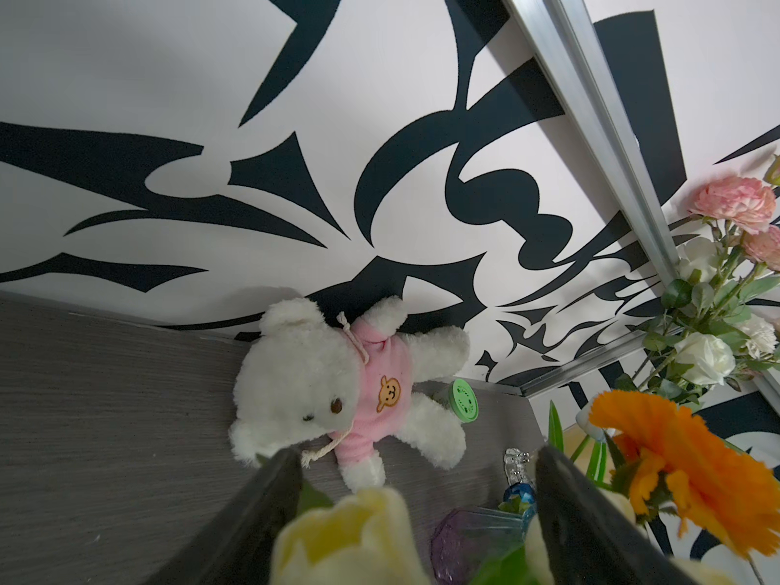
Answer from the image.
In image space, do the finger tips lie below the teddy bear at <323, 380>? yes
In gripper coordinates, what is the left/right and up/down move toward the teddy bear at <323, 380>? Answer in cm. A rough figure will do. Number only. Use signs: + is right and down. [-8, 13]
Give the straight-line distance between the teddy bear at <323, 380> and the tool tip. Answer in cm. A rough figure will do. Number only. 23
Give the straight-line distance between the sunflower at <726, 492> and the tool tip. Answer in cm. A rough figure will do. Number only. 12
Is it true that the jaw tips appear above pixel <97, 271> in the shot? no
